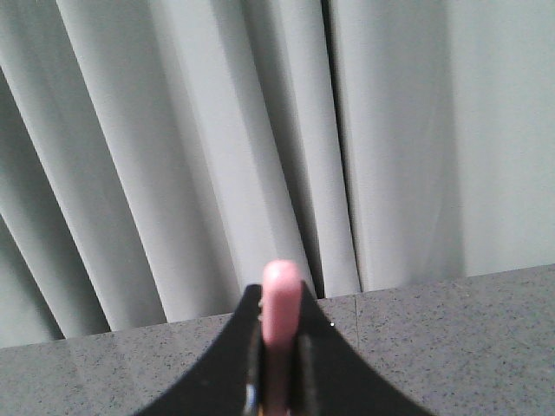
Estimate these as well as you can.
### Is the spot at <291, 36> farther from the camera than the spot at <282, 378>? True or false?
True

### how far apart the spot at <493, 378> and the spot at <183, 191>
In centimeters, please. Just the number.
35.6

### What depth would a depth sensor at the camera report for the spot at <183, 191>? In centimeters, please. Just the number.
50.2

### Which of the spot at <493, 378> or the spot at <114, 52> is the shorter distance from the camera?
spot at <493, 378>

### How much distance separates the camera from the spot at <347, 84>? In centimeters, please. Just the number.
41.8

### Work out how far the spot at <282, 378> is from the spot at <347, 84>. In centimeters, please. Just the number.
36.7

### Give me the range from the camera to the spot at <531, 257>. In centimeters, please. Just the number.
46.2

